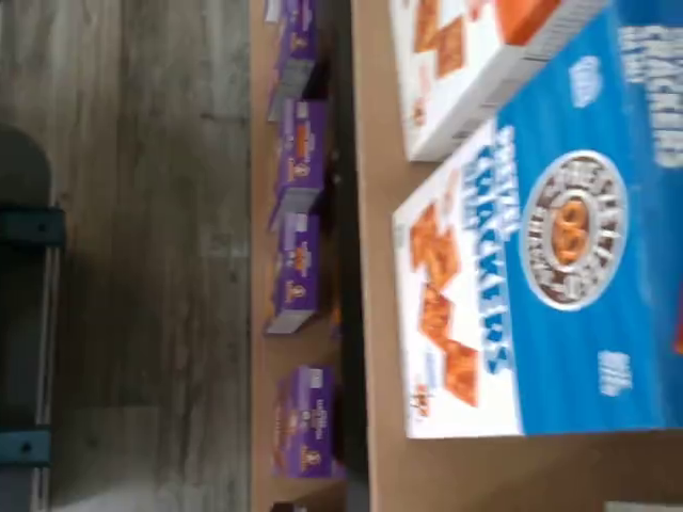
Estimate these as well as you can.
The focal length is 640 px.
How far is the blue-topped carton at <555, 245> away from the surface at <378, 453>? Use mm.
Roughly 183 mm
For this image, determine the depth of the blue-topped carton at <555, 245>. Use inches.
Roughly 9.3 in
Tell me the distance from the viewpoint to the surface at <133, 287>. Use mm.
Roughly 1081 mm
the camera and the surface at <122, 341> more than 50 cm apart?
Yes
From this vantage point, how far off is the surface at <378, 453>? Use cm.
Roughly 36.8 cm
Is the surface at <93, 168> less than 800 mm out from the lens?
No
